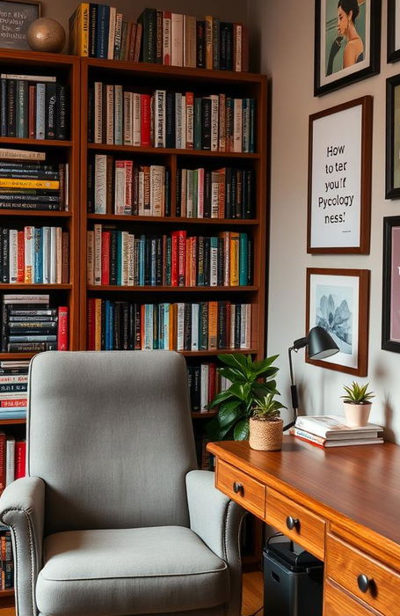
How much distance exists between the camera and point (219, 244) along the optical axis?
133 inches

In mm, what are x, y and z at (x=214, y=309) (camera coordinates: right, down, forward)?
(60, 6, 3383)

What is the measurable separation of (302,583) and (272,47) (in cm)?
217

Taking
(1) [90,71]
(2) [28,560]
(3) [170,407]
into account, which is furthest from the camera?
(1) [90,71]

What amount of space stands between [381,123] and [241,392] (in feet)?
3.65

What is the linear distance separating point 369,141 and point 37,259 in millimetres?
1344

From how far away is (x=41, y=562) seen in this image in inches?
89.1

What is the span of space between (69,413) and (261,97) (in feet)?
5.30

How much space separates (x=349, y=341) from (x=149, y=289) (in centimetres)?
90

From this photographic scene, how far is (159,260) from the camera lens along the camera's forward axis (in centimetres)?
329

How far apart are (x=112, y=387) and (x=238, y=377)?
2.04 ft

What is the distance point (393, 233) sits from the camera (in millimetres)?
2538

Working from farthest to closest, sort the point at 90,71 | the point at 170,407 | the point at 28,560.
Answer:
the point at 90,71 → the point at 170,407 → the point at 28,560

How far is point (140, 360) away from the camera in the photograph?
2.74m

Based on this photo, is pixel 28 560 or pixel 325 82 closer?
pixel 28 560

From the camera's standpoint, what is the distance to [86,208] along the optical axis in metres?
3.13

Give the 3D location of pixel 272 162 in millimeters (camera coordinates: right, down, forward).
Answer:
(311, -628, 3425)

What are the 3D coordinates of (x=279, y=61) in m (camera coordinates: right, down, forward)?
(0.33, -1.04, 3.34)

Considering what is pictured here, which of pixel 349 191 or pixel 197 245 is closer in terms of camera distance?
pixel 349 191

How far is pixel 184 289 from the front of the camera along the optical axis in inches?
130

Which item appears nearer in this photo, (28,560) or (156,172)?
(28,560)

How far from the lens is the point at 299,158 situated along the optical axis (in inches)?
125

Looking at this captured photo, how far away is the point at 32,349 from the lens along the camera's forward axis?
311cm
